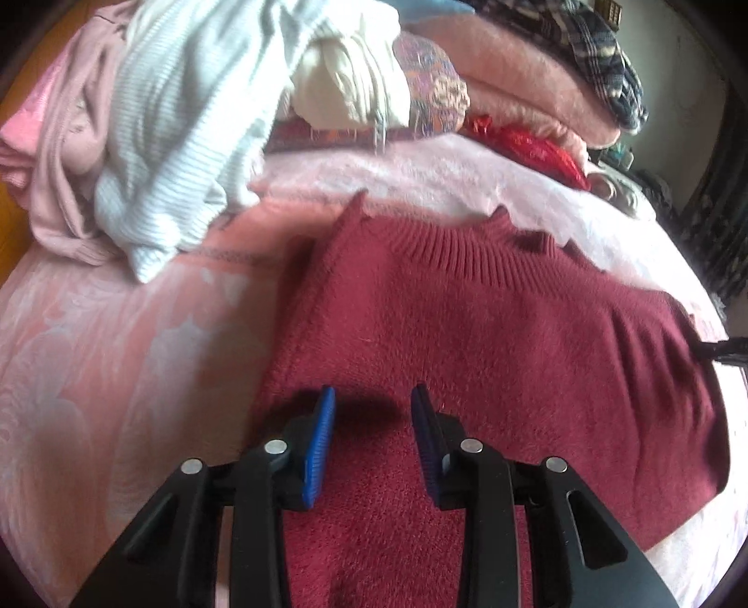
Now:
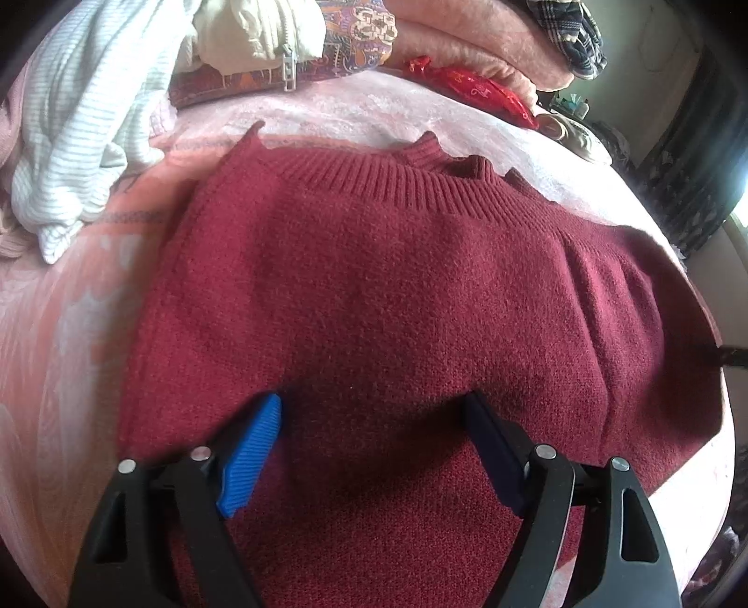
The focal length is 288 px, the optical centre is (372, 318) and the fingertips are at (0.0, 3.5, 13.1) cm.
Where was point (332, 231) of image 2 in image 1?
[437, 307]
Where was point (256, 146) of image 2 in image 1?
[362, 213]
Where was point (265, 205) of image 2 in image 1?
[380, 275]
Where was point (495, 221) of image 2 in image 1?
[559, 297]
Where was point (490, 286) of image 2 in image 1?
[556, 355]
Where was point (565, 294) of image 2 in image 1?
[611, 360]
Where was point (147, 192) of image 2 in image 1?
[248, 235]
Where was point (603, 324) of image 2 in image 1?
[640, 384]
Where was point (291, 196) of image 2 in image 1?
[399, 270]
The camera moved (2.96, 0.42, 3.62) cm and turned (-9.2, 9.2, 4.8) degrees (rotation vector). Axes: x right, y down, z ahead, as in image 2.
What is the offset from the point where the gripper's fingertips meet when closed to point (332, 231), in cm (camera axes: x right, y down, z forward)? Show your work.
Match in image 1: (437, 307)
Lens distortion: small
With the camera's turn undone = (437, 307) rotated by (9.2, -9.2, -4.8) degrees = (387, 257)
Shift in x = 387 - 332 = 55 px
Pixels from centre = 387 - 372 = 15 px
Depth = (focal length × move right - pixels from centre × move ahead) / shift = (288 × 2.96 - 15 × 3.62) / 55 = (852.48 - 54.3) / 55 = 798.18 / 55 = 14.5 cm
Right of the camera = (x - centre x) × depth / focal length = (332 - 372) × 14.5 / 288 = -2.0 cm
Down from the camera = (y - centre y) × depth / focal length = (231 - 318) × 14.5 / 288 = -4.4 cm
From the fingertips = (right, down, depth) - fingertips = (-2.0, -4.4, 14.5) - (0.0, 3.5, 13.1) = (-2.0, -7.9, 1.4) cm
Between the fingers? no
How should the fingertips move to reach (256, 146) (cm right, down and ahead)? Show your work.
Match in image 1: (362, 213)
Lens distortion: too large to triangulate
Estimated depth ≈ 15.9 cm
Right of the camera ≈ -7.9 cm
Down from the camera ≈ -11.7 cm
From the fingertips = (right, down, depth) - fingertips = (-7.9, -11.7, 15.9) - (0.0, 3.5, 13.1) = (-7.9, -15.2, 2.8) cm
Between the fingers? no
